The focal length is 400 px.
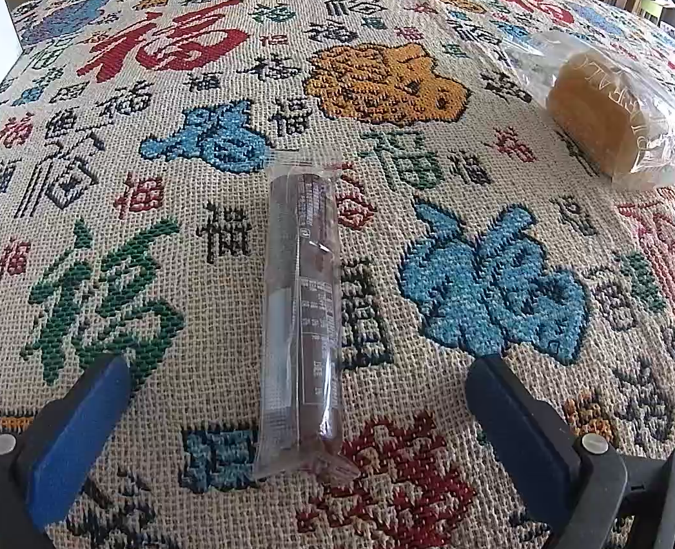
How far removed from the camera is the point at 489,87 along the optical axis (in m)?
0.207

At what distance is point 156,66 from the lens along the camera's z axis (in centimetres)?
19.9

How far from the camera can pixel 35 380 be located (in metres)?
0.099

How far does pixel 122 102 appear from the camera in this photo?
17.5 centimetres

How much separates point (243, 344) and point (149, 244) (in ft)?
0.171

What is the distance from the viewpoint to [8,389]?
96mm

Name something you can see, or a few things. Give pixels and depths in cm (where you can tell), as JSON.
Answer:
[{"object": "clear wrapper", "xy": [302, 317]}, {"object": "patterned tablecloth", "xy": [162, 124], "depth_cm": 16.7}]

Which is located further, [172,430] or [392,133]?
[392,133]

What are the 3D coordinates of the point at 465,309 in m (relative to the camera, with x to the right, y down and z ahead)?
(0.043, 0.012, 0.129)

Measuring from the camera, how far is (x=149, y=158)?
0.509 feet

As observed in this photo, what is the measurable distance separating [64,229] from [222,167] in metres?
0.072

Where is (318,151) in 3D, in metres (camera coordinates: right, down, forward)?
(-0.007, -0.052, 0.164)

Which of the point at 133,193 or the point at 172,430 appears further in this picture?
the point at 133,193

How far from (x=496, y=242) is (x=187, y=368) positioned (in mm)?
118

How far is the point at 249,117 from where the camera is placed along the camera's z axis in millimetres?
173

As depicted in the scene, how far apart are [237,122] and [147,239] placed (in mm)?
73

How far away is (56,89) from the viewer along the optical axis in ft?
0.607

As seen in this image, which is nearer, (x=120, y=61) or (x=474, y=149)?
(x=474, y=149)
